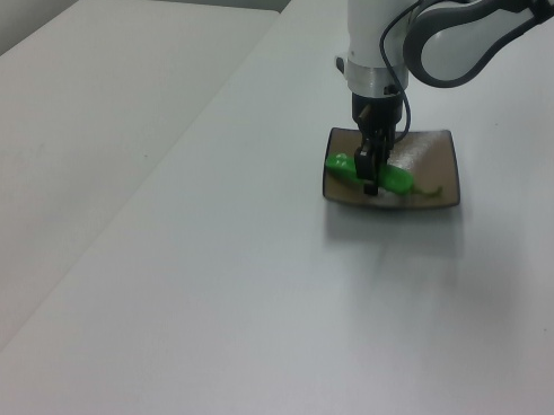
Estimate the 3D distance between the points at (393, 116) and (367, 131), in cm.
4.3
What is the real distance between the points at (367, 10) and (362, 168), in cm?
24.1
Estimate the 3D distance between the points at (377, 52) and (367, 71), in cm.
3.1
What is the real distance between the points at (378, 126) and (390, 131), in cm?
5.4
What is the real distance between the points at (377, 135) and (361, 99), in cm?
6.1
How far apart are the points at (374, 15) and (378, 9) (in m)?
0.009
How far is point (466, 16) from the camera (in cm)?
81.2
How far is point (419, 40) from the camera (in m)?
0.835
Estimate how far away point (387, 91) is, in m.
0.964
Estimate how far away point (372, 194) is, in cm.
107.7
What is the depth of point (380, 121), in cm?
99.7
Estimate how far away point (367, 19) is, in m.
0.910
